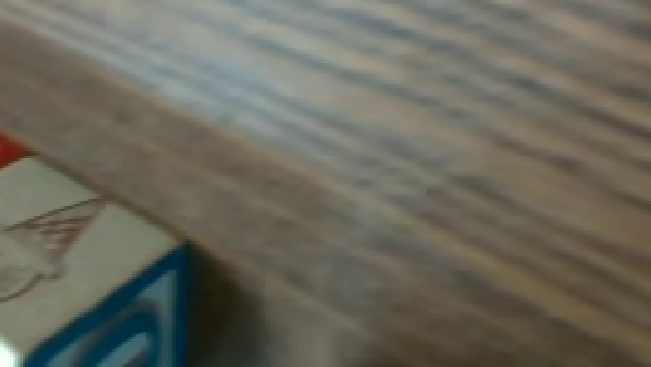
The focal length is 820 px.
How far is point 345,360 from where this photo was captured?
0.10 metres

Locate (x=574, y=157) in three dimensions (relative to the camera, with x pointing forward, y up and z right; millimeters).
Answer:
(76, 3, 23)

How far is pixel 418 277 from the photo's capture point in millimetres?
92

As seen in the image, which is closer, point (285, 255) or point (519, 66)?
point (519, 66)

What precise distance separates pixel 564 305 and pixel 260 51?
4.1 centimetres

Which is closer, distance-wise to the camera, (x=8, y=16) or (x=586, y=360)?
(x=586, y=360)

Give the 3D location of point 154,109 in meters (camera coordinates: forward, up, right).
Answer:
(0.103, 0.010, -0.022)

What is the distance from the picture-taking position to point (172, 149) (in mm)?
105

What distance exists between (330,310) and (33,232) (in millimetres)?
40

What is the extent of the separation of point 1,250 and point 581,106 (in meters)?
0.07

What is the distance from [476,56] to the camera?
7.7 centimetres

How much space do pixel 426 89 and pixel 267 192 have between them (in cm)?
2.7

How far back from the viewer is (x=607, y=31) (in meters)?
0.07

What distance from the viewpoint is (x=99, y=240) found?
0.11 metres

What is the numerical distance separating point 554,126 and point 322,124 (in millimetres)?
25

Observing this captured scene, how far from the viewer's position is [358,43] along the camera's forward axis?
83mm

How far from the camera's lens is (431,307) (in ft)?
0.31

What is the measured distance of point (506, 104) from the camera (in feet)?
0.26

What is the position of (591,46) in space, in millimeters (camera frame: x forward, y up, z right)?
(71, 12, 23)

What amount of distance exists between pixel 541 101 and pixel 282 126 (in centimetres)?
3.0

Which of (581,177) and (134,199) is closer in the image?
(581,177)
